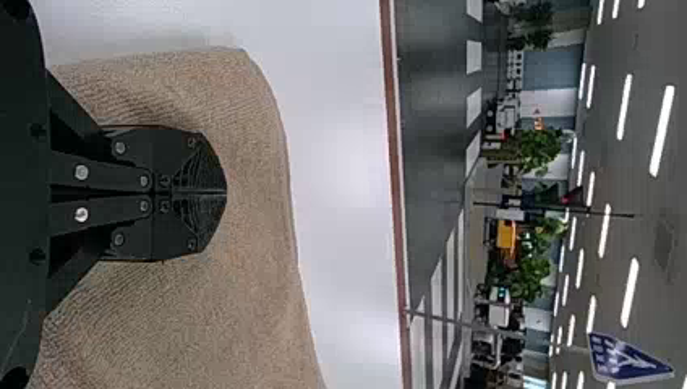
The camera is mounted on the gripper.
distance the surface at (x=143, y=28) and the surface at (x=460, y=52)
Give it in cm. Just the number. 600.8
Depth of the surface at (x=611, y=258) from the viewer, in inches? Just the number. 266.4
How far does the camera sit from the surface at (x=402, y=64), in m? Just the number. 3.103
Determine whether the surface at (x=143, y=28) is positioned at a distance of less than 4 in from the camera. no
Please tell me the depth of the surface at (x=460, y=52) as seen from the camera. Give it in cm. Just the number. 546.9
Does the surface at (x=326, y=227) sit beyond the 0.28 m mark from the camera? yes
